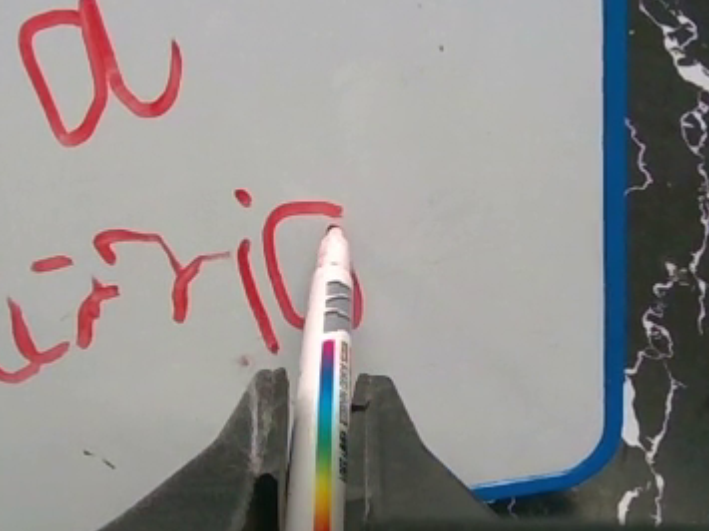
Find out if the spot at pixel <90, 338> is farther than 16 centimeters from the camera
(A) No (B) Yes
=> (B)
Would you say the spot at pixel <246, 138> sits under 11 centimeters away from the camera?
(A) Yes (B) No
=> (B)
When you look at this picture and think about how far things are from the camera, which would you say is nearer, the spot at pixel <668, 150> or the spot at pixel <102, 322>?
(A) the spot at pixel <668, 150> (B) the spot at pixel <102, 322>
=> (B)
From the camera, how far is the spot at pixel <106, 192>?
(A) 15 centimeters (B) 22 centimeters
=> (B)
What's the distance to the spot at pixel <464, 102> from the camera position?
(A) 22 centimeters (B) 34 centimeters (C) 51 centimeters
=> (A)
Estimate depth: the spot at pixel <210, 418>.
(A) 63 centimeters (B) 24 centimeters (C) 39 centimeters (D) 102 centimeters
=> (B)
